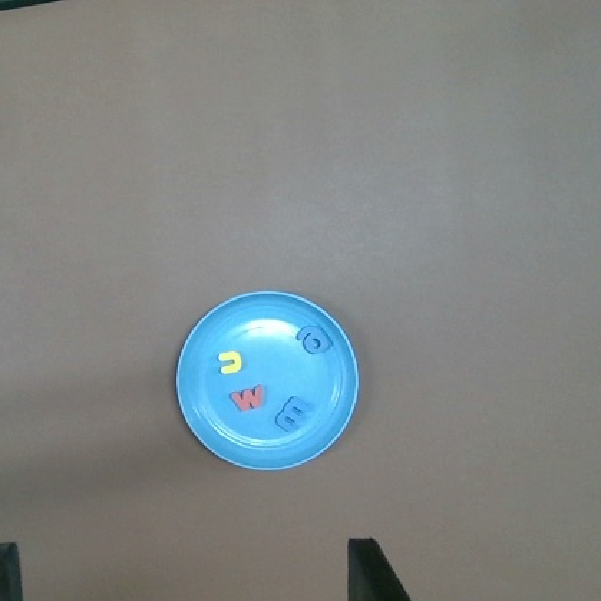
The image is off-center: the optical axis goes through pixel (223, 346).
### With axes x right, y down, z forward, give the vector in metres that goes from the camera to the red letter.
(0.026, 0.061, 0.630)

